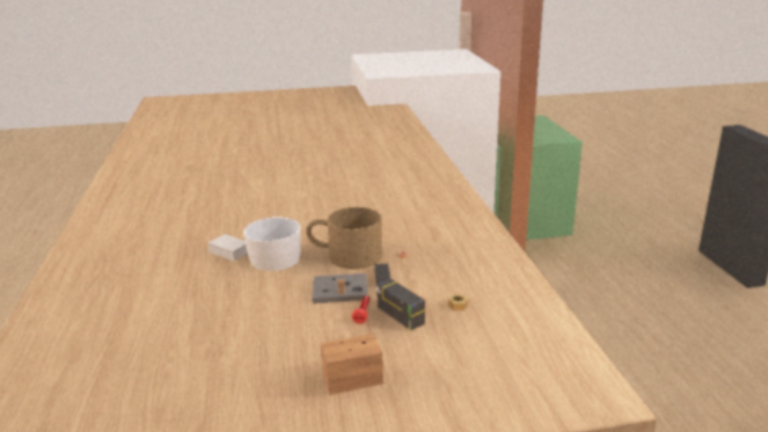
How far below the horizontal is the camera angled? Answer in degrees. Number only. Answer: 25
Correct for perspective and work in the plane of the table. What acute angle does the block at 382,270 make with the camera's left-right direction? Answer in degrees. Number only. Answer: 86
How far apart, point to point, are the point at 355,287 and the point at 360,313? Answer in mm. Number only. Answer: 92
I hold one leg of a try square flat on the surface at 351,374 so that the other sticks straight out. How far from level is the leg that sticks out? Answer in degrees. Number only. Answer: 0
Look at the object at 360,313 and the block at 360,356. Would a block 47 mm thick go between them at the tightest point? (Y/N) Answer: Y.
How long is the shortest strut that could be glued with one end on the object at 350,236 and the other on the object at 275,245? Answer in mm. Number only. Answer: 11
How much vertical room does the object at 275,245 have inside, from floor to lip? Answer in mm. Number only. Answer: 55
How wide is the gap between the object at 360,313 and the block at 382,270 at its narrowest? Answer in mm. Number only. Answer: 52
